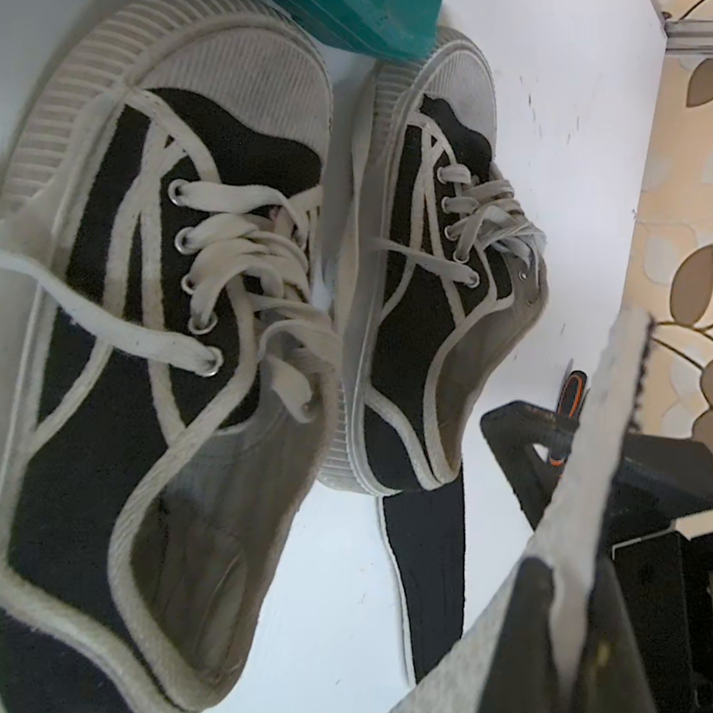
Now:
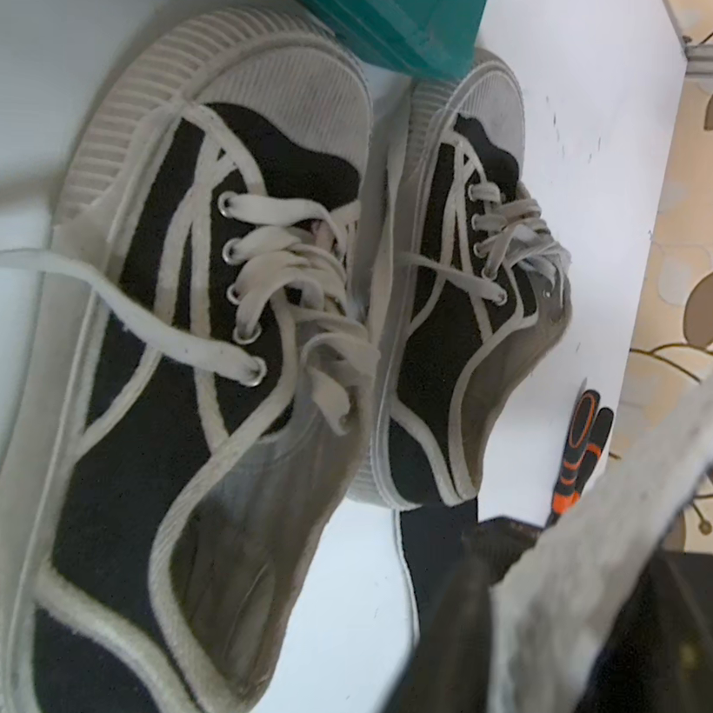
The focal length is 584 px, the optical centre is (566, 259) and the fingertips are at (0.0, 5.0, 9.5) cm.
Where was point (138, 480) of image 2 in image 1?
[93, 475]
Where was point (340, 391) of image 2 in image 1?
[301, 379]
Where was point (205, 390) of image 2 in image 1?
[159, 382]
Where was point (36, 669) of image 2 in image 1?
out of view
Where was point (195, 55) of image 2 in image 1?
[137, 39]
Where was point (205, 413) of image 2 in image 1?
[161, 405]
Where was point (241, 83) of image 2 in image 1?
[187, 67]
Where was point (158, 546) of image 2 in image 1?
[116, 541]
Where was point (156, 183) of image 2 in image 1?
[101, 173]
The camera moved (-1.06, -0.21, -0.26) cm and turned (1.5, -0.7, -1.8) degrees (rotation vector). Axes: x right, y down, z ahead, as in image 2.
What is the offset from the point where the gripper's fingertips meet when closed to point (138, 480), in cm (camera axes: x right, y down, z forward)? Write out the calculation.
In image 1: (93, 475)
Lens distortion: small
Corrected for the turn = (93, 475) rotated by (-1.5, 0.7, 1.8) degrees = (93, 475)
Shift in x = 93 - 138 = -45 px
Pixels from centre = 93 - 566 = -473 px
Depth = (focal length * move right - pixels from centre * move ahead) / shift = (584 * (-1.06) - (-473) * (-0.26)) / (-45) = (-619.04 - 122.98) / (-45) = -742.02 / (-45) = 16.5 cm
Right of the camera ~ -12.1 cm
Down from the camera ~ 5.9 cm
Offset = (right, down, depth) - fingertips = (-12.1, 5.9, 16.5) - (0.0, 5.0, 9.5) = (-12.1, 0.9, 7.0) cm
Would closing now pinch that exact spot? no
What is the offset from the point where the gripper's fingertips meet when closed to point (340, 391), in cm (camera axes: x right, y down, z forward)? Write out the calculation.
In image 1: (301, 379)
Lens distortion: small
Corrected for the turn = (301, 379) rotated by (-1.5, 0.7, 1.8) degrees = (304, 386)
Shift in x = 304 - 340 = -36 px
Pixels from centre = 304 - 566 = -262 px
Depth = (focal length * move right - pixels from centre * move ahead) / shift = (584 * (-1.06) - (-262) * (-0.26)) / (-36) = (-619.04 - 68.12) / (-36) = -687.16 / (-36) = 19.1 cm
Right of the camera ~ -7.4 cm
Down from the camera ~ 4.1 cm
Offset = (right, down, depth) - fingertips = (-7.4, 4.1, 19.1) - (0.0, 5.0, 9.5) = (-7.4, -0.9, 9.6) cm
Would closing now pinch that exact spot? no
